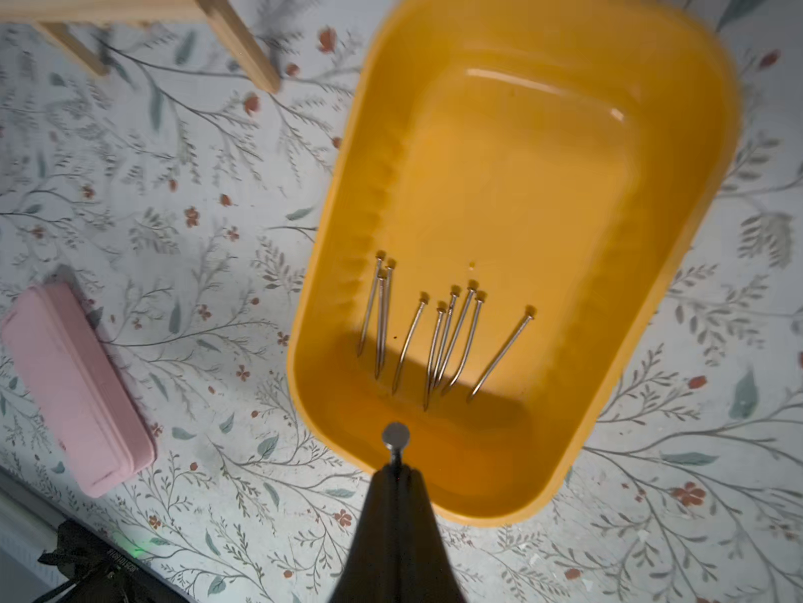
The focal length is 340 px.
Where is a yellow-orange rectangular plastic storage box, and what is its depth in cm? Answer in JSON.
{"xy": [685, 157], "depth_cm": 15.4}
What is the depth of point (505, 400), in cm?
23.2
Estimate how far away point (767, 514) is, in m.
0.199
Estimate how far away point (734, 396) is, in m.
0.195
